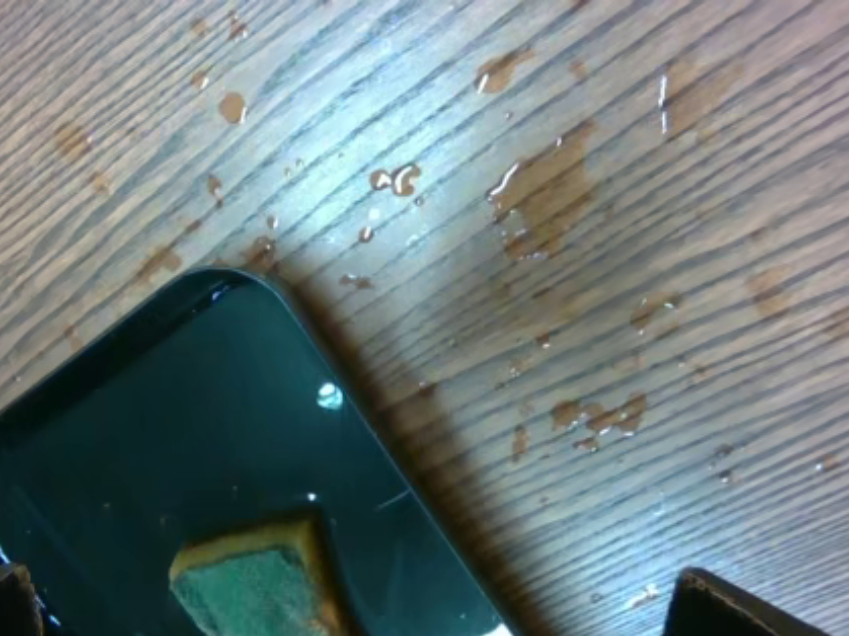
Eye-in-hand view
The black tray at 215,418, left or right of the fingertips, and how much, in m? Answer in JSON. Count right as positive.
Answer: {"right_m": -0.051}
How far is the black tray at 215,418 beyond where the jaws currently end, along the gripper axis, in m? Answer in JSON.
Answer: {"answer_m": 0.145}
